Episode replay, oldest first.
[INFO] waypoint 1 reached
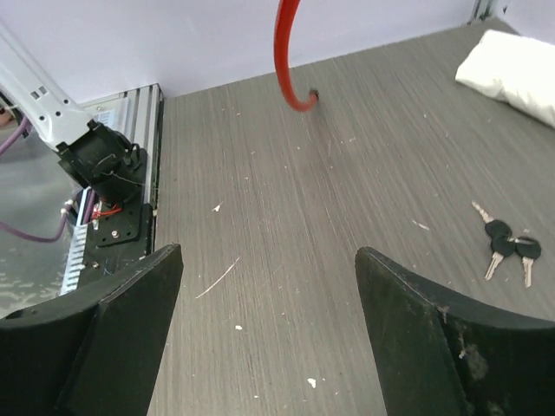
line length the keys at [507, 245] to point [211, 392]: 389 millimeters
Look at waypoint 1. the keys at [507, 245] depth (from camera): 408 millimeters
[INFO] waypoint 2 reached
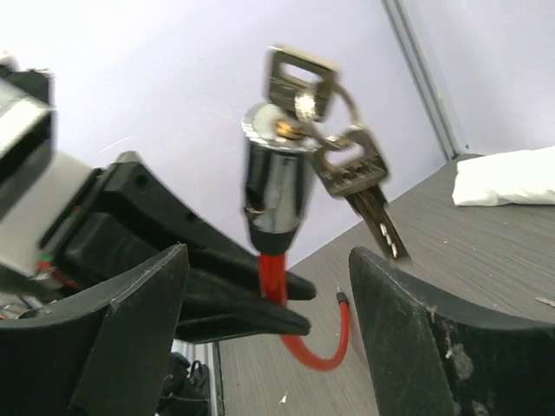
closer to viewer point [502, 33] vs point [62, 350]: Point [62, 350]
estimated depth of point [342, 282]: 652 millimeters
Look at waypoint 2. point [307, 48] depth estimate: 733 millimeters
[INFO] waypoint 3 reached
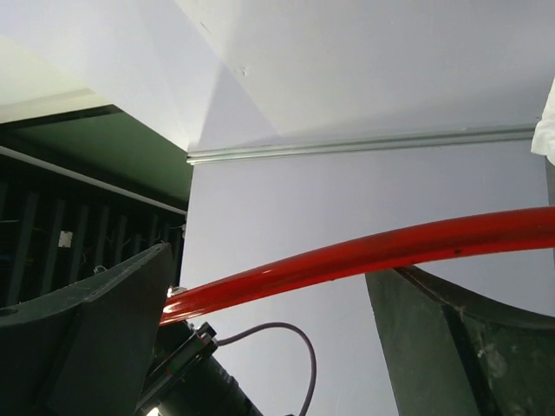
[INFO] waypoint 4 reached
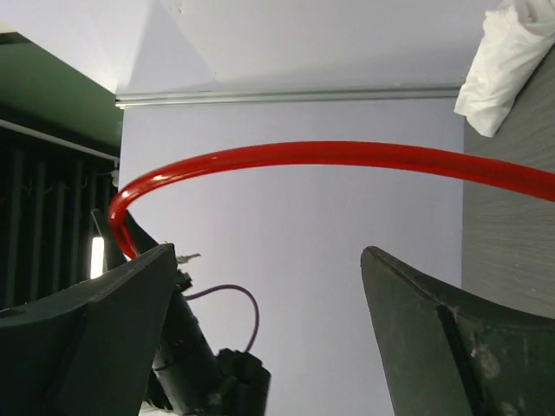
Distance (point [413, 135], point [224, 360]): 725 millimeters
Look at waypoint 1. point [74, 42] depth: 658 millimeters
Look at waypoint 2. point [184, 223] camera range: 176 millimeters
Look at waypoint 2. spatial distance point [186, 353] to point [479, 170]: 681 millimeters
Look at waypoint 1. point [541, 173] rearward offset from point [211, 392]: 82 millimeters
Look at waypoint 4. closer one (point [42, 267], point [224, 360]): Point [224, 360]
